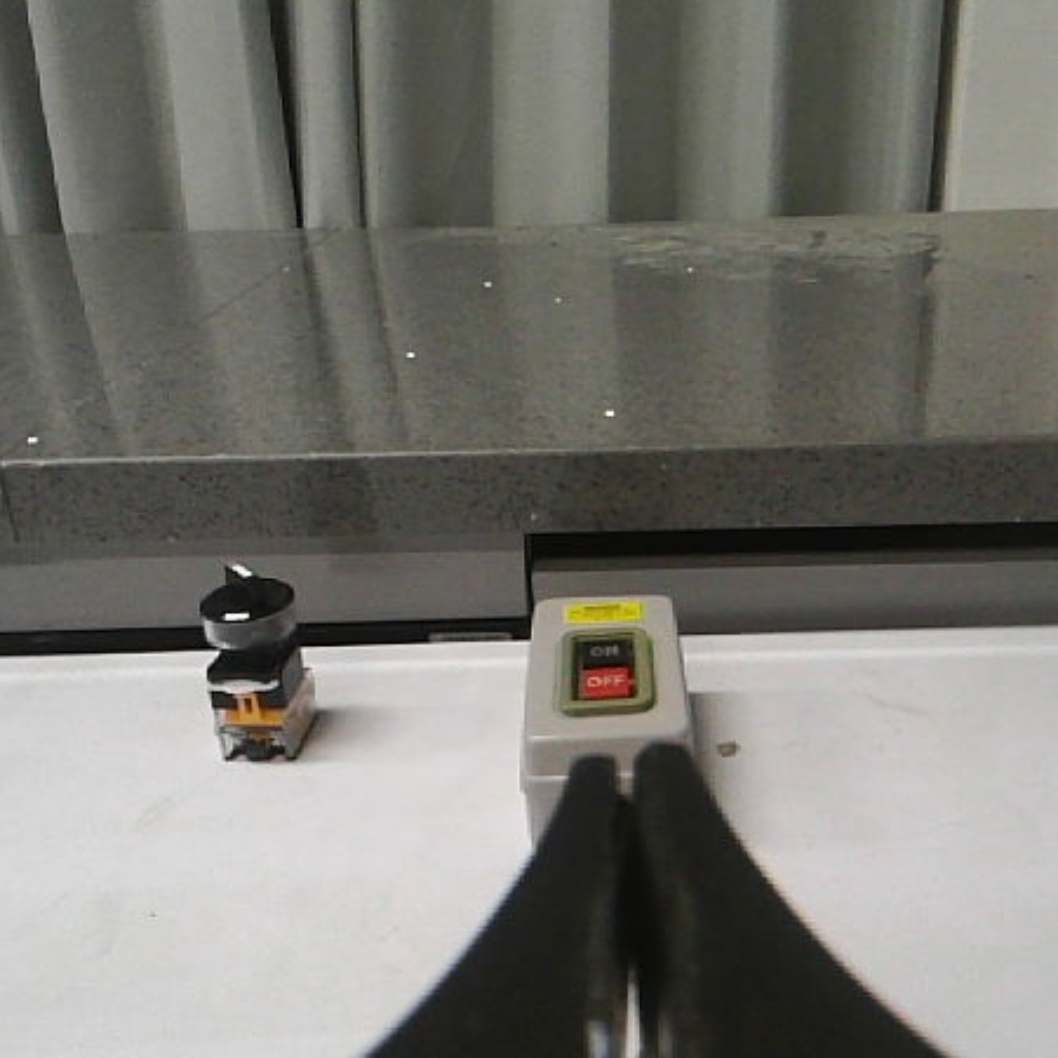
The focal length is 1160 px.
length of the black-knobbed switch	0.074 m
